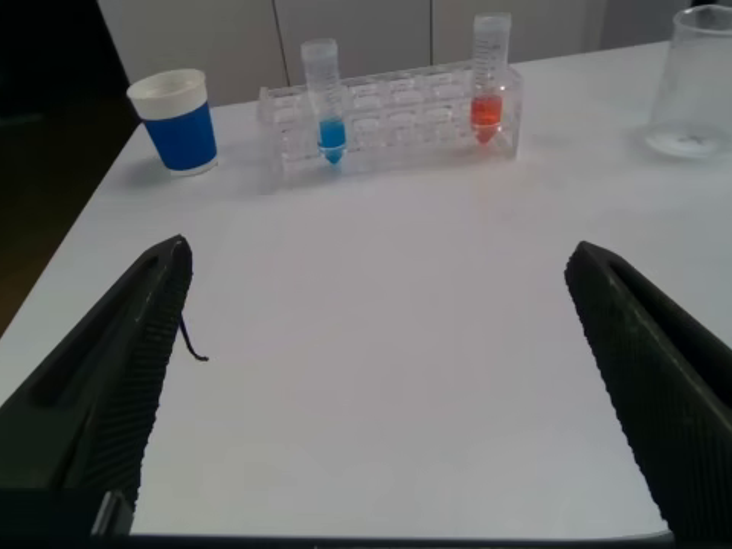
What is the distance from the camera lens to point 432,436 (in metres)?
0.270

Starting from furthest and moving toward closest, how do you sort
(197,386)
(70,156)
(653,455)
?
(70,156) → (197,386) → (653,455)

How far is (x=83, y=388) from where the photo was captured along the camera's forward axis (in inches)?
2.85

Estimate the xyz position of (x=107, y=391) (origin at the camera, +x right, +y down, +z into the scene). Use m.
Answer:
(-0.039, 0.018, 0.072)

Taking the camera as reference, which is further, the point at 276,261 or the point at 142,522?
the point at 276,261

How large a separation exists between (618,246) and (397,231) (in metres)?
0.163

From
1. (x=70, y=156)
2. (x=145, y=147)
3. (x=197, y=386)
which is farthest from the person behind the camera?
(x=70, y=156)

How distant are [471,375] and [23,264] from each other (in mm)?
2015

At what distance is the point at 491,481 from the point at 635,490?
0.216ft

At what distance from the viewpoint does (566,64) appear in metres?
0.636

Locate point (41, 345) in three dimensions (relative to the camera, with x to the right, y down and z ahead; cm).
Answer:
(-23.7, 5.2, 34.3)

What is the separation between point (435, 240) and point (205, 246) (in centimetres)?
19.5

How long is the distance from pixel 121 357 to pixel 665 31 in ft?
4.852

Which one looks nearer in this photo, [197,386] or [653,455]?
[653,455]

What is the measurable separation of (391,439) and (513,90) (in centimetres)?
32.8

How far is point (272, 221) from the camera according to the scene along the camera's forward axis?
43.6 cm

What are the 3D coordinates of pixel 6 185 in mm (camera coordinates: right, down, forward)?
(-1746, -434, 2261)

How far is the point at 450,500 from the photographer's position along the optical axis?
24.4 cm

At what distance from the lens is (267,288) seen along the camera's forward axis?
1.210 feet

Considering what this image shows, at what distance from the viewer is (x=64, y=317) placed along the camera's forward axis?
365 mm

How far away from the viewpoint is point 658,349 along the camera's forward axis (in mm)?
86

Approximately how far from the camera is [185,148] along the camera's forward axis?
0.492 metres

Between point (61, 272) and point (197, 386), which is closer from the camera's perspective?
point (197, 386)
